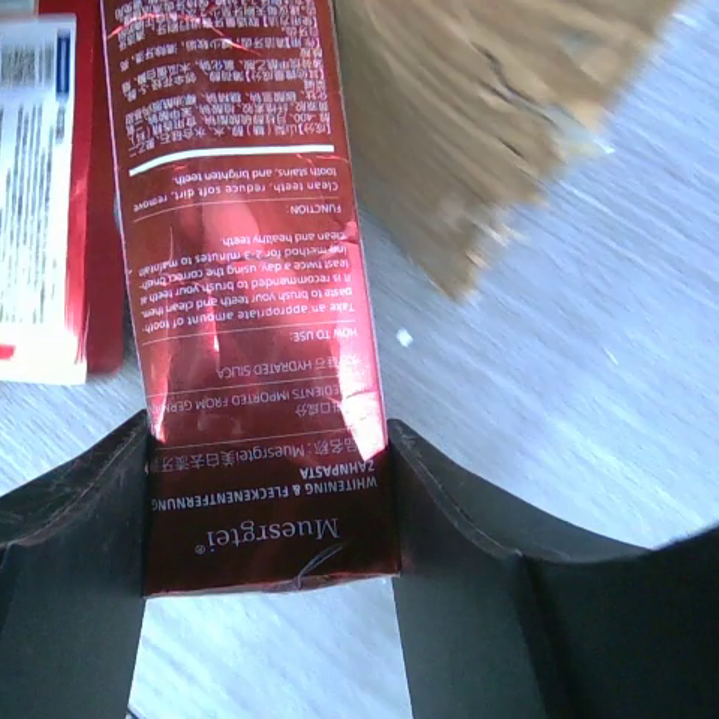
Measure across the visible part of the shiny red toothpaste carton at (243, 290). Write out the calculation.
Actual size ≈ 5.4 cm
Edge pixels: (130, 299), (365, 282)
Size in the image = √((365 − 130)² + (299 − 282)²) = 236 px
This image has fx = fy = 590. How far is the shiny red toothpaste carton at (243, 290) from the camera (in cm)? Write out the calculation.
Depth = focal length × actual size ÷ size in the image = 590 × 5.4 ÷ 236 = 13.5 cm
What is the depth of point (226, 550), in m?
0.121
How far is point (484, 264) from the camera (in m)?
0.242
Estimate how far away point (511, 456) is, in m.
0.232
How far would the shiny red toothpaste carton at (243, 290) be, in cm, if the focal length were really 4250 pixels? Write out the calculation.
Depth = focal length × actual size ÷ size in the image = 4250 × 5.4 ÷ 236 = 97.2 cm
